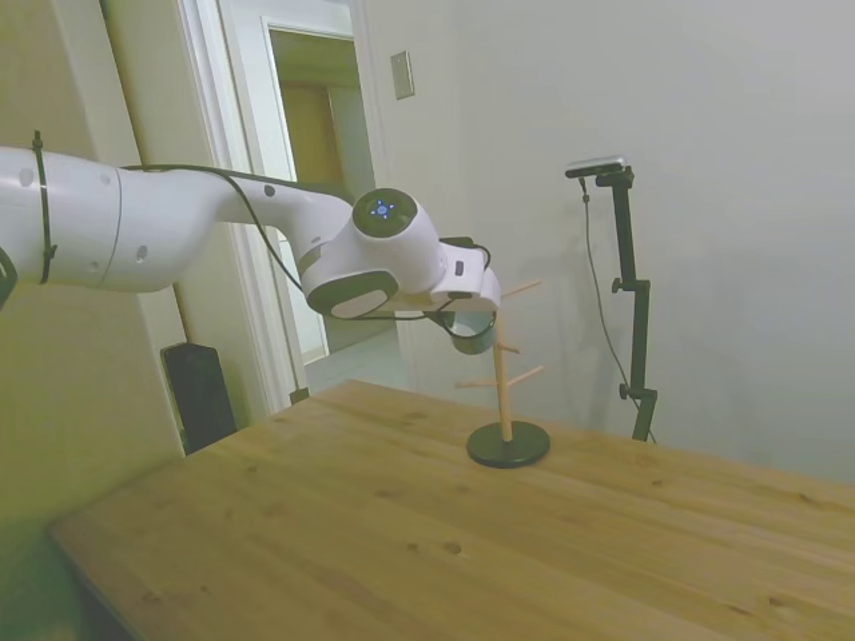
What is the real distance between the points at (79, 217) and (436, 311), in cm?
49.5
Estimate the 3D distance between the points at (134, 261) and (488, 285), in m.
0.42
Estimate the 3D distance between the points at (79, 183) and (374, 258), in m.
0.28
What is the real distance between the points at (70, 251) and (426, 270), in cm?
35.8
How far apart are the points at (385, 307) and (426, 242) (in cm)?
21.9
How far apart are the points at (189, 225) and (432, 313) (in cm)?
41.7
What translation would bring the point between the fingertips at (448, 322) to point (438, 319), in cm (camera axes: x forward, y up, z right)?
-4.0, 0.4, -1.7
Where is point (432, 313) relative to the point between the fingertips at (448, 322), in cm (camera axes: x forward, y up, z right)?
-6.4, 1.5, -2.7
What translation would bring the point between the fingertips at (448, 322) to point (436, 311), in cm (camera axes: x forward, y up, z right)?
-7.2, 1.7, -2.1
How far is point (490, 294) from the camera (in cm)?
71.3
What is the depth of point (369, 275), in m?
0.60
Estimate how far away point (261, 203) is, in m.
0.60
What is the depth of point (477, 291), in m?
0.68
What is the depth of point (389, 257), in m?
0.58
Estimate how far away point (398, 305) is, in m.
0.78
